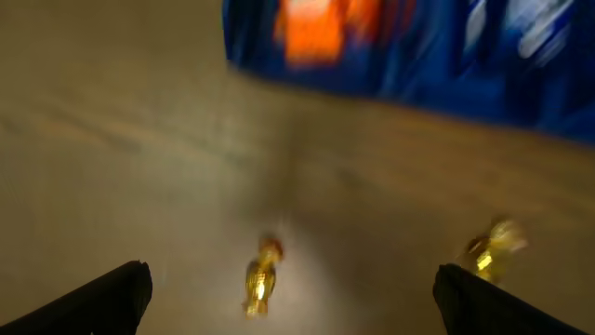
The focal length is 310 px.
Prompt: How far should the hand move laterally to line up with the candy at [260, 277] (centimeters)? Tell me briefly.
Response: Close to 2.7 cm left.

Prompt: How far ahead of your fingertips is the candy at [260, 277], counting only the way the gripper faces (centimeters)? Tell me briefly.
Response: Something like 8.1 cm.

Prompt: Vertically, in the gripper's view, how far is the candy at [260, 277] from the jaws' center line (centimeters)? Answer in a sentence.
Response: Shift 9.7 cm down to line up.

